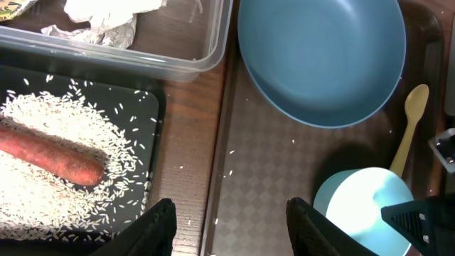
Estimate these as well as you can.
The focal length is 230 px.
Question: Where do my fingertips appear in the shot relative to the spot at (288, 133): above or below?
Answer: Below

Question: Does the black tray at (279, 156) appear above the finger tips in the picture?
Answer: Yes

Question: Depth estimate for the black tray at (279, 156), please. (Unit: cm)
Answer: Approximately 28.3 centimeters

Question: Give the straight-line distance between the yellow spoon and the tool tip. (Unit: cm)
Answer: Approximately 35.0 centimeters

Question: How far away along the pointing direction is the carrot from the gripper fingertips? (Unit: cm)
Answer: Approximately 10.5 centimeters

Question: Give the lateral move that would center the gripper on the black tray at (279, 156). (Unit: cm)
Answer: Right: 6.1 centimeters

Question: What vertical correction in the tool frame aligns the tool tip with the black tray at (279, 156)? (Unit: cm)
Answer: Down: 8.3 centimeters

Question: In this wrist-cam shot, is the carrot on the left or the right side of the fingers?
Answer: Left

